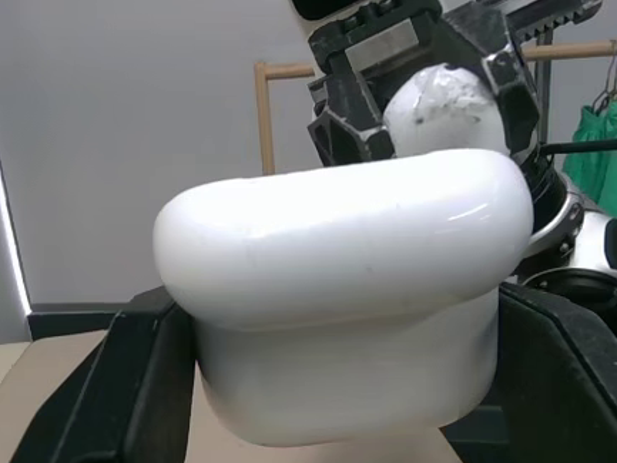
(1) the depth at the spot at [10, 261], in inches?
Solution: 52.9 inches.
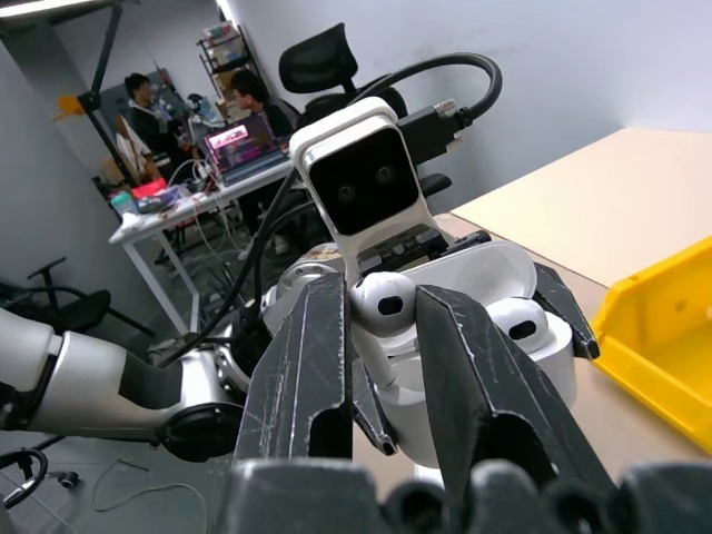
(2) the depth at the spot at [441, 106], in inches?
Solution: 7.4 inches.
